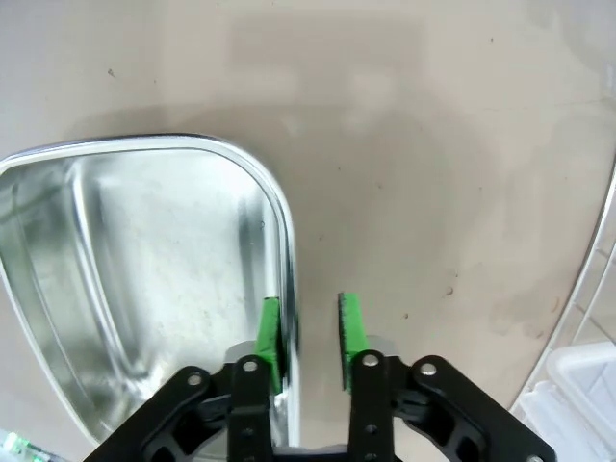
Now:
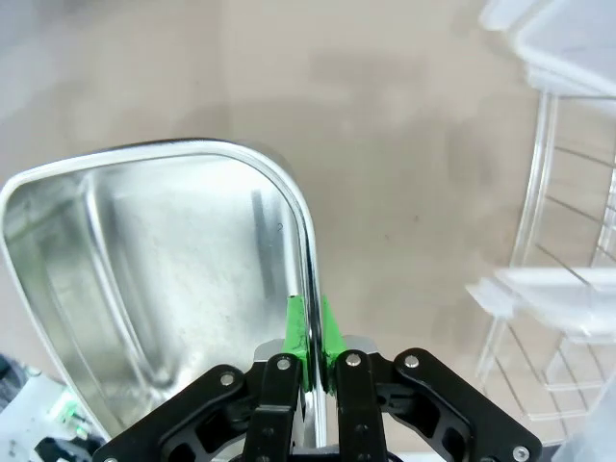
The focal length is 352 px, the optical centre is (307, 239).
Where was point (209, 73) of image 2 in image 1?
[126, 56]
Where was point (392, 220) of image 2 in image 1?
[417, 295]
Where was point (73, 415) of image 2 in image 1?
[29, 445]
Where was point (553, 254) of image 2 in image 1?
[598, 317]
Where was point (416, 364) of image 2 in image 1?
on the gripper
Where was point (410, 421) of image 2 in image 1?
on the gripper
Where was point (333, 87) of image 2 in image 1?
[342, 83]
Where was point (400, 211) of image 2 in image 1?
[431, 282]
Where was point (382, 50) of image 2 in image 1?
[430, 27]
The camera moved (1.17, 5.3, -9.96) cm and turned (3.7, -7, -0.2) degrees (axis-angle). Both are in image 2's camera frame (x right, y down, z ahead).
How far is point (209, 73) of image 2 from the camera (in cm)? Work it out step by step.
Match in image 1: (126, 56)
Lens distortion: too large to triangulate
Depth by eye ≈ 23.4 cm
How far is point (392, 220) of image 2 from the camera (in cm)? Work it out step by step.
Match in image 1: (417, 295)
Lens distortion: small
Corrected for the turn = (417, 295) rotated by (-3.7, 7, 0.2) degrees = (468, 322)
Parallax in y = 322 − 220 = 102 px
Pixels from centre = 322 − 239 = 83 px
Depth = (focal length × move down − pixels from centre × move ahead) / parallax = (352 × 5.3 − 83 × (-9.96)) / 102 = (1865.6 − (-826.68)) / 102 = 2692.28 / 102 = 26.4 cm
